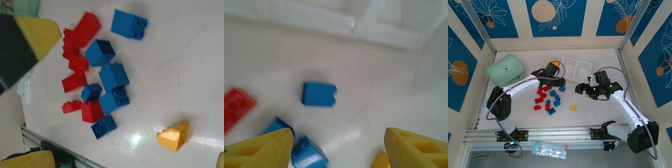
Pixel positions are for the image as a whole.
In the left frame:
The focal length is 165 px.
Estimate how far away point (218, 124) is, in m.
0.20
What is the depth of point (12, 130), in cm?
69.3
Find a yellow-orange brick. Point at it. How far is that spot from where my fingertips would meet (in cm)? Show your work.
Where the fingertips would meet: pixel (135, 159), depth ≈ 9.4 cm
Yellow-orange brick: pixel (173, 136), depth ≈ 21.1 cm
Forward = object depth - fingertip depth = 21.1 - 9.4 = 11.7 cm
Right of the fingertips ≈ 5.1 cm
Down from the fingertips ≈ 1.2 cm
Distance = √(forward² + right² + down²) = √(11.7² + 5.1² + 1.2²) = 12.8 cm
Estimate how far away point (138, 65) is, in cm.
26.5
